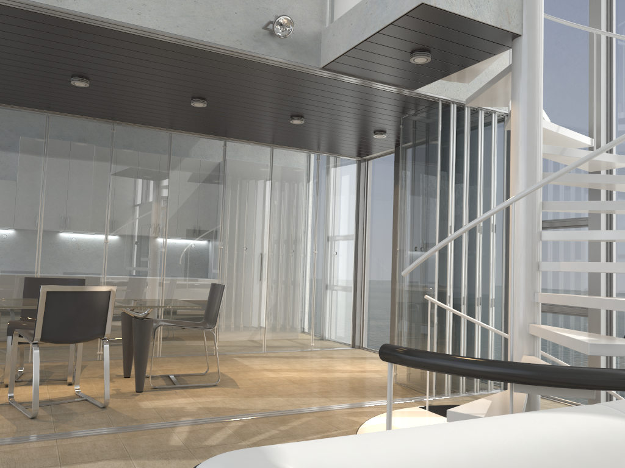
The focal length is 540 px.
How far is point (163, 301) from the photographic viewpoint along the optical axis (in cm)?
509

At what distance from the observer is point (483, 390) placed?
16.8 ft

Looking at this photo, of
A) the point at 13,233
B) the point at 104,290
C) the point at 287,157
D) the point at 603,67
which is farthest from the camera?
the point at 287,157

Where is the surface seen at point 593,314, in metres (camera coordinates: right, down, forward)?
(2.30, 0.66, 4.44)

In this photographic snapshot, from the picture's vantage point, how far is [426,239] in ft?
16.4

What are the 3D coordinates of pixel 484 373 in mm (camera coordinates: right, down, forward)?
(812, 657, 2550)

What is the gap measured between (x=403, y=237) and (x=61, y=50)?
11.1ft

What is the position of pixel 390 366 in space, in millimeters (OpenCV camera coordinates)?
(431, 729, 2972)

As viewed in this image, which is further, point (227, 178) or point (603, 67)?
point (227, 178)

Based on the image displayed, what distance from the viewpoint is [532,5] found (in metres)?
3.58

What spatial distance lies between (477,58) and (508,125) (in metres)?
0.73

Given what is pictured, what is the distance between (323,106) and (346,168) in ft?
7.85

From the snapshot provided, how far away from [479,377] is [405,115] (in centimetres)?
350

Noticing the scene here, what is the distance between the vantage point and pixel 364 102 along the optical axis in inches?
203

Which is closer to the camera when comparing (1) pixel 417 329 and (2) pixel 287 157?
(1) pixel 417 329

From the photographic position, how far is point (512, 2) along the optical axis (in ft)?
11.7

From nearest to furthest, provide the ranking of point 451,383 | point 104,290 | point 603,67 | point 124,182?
point 104,290
point 603,67
point 451,383
point 124,182

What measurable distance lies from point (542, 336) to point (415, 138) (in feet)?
8.53

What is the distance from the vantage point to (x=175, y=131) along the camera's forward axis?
6496 mm

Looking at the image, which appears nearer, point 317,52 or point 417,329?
point 317,52

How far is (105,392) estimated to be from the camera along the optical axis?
404 cm

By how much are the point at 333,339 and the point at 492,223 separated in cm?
308

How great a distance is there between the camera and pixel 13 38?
3.93 meters
